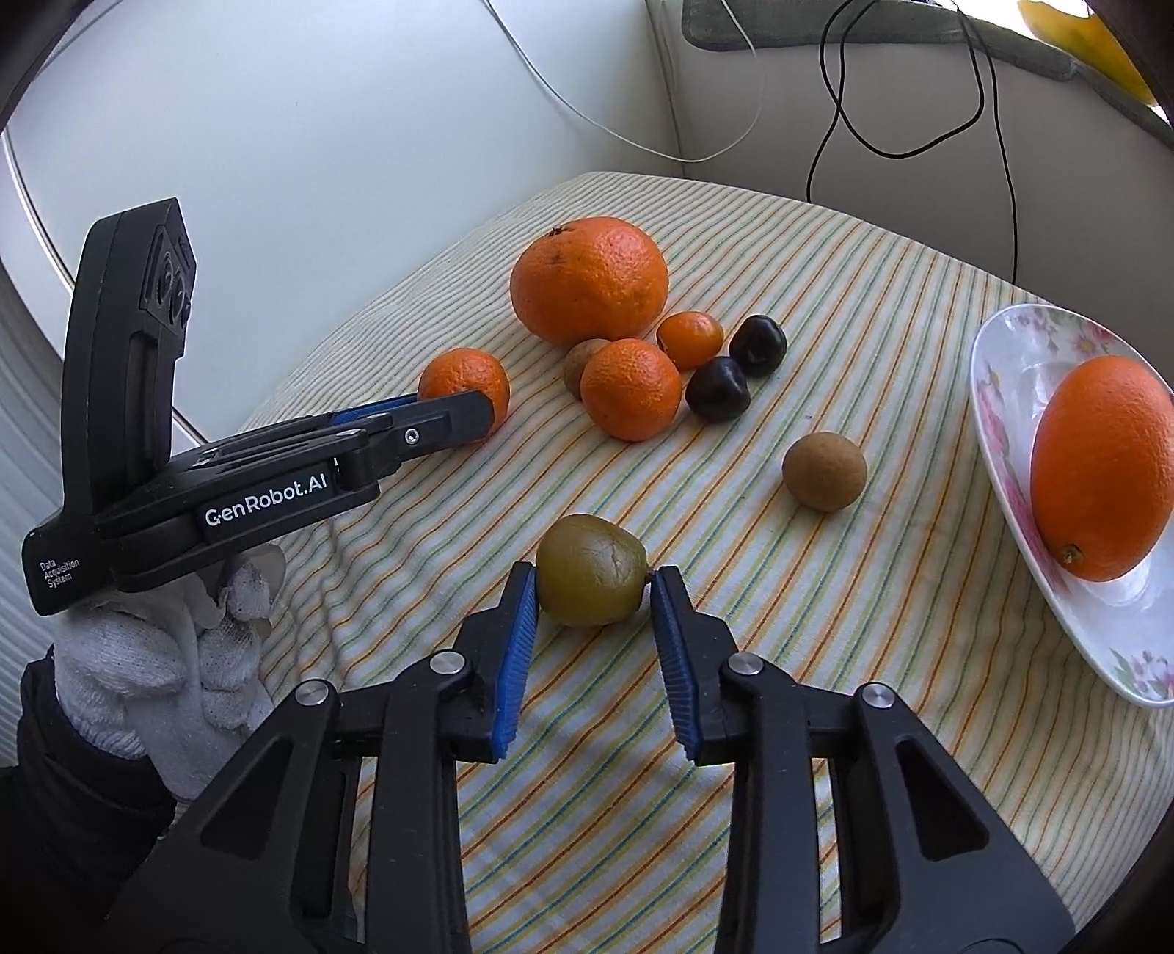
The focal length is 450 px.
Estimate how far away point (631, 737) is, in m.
0.105
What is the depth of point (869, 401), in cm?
15.4
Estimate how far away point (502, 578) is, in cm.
14.5
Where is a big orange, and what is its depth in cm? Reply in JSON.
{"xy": [589, 279], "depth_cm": 17.4}
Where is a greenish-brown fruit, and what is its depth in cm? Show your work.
Position in the image: (591, 580)
Edge pixels: (535, 570), (648, 570)
Apparent size = 648 − 535 = 113 px
Actual size ≈ 3.0 cm
Depth = focal length × actual size / apparent size = 450 × 3.0 / 113 = 11.9 cm
